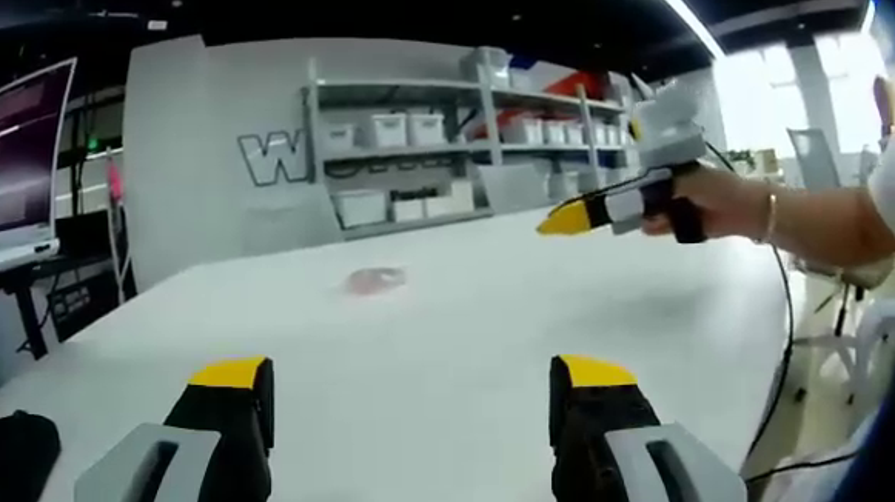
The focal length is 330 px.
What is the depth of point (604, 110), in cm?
361.1
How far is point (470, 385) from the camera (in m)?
0.20
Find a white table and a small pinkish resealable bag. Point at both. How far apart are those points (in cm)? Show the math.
White table: at (419, 373), depth ≈ 22.6 cm
Small pinkish resealable bag: at (376, 282), depth ≈ 48.0 cm
Offset in the image plane ≈ 6.0 cm
Depth offset = 48.0 − 22.6 = 25.4 cm
Straight-line distance = √(offset in the image plane² + depth offset²) = √(6.0² + 25.4²) = 26.1 cm
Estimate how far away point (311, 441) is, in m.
0.15
